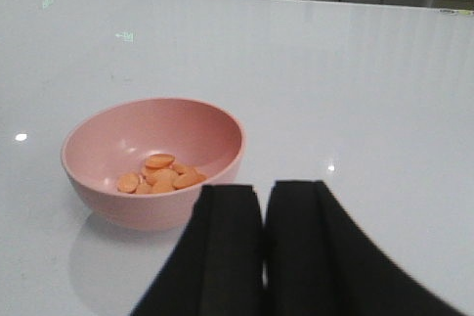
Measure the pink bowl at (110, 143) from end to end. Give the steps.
Real size ≈ 12.4 cm
Opposite edges: (63, 163), (239, 163)
Size in the image = 239 - 63 = 176 px
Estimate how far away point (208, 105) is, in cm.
41.4
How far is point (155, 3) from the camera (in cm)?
85.1
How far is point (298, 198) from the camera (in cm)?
11.2
